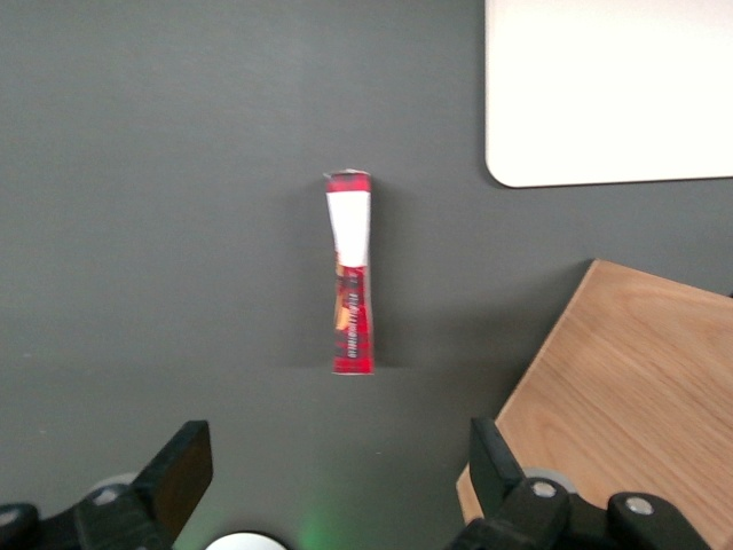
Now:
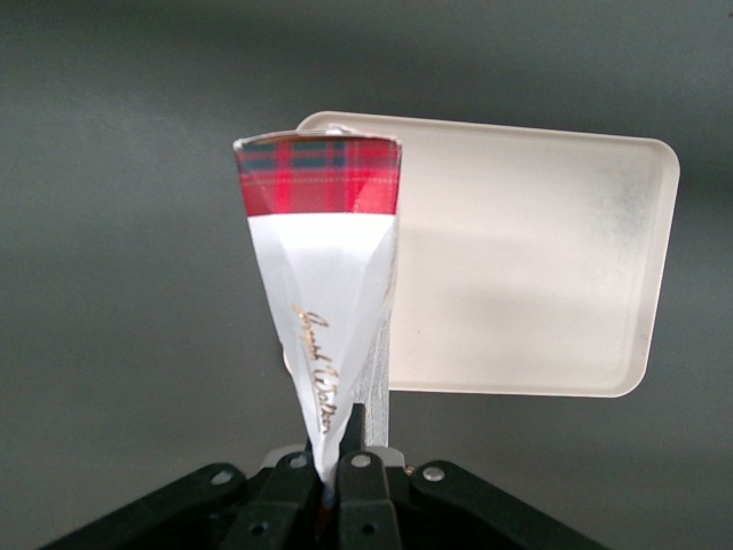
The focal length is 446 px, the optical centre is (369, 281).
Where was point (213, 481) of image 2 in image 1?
on the gripper
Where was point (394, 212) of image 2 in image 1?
moved
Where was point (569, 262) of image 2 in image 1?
out of view
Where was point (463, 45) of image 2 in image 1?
out of view
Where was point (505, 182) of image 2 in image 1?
out of view
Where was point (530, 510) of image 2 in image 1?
on the gripper
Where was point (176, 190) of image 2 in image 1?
[387, 23]
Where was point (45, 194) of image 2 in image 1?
[280, 41]
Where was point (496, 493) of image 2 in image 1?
on the gripper
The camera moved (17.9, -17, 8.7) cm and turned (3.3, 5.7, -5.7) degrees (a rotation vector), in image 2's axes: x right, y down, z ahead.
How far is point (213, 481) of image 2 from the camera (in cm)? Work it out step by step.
Match in image 1: it moves with the camera, so can't triangulate
Depth ≈ 10.6 cm
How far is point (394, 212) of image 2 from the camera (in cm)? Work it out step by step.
Match in image 1: it moved, so can't triangulate
Depth ≈ 12.4 cm
